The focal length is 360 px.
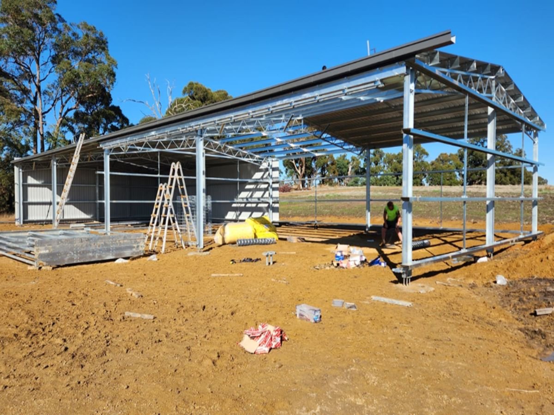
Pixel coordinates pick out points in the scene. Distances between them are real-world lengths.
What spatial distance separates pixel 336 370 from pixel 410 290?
3.70 metres

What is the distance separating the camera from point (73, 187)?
24328mm

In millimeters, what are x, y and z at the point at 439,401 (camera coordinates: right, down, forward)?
(1430, 1710, 3131)

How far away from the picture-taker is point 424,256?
1017 cm

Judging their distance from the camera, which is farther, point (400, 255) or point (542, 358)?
point (400, 255)

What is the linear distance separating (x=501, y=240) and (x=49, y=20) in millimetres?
36102

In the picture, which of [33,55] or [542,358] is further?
[33,55]

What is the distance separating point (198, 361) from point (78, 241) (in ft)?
24.0

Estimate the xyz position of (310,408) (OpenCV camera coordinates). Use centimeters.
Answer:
(28, 172, 304)

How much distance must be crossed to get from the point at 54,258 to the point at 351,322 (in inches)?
312

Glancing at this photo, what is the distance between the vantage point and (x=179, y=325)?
504 centimetres

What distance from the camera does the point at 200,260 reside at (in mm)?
10406

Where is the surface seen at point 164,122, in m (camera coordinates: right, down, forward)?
(-4.46, -3.36, 14.07)

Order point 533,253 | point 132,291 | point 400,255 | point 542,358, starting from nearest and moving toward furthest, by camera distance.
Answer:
point 542,358 → point 132,291 → point 533,253 → point 400,255

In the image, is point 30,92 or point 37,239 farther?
point 30,92

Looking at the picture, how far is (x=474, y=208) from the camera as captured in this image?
24.8 metres

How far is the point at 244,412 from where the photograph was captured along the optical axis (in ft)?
9.82

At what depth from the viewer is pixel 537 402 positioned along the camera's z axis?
3113mm

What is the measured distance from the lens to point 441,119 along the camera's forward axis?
40.0ft

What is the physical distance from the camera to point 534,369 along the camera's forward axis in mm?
3744

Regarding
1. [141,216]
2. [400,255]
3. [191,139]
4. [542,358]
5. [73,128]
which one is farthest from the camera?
[73,128]

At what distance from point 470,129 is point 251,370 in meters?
13.4

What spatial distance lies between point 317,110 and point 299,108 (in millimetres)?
610
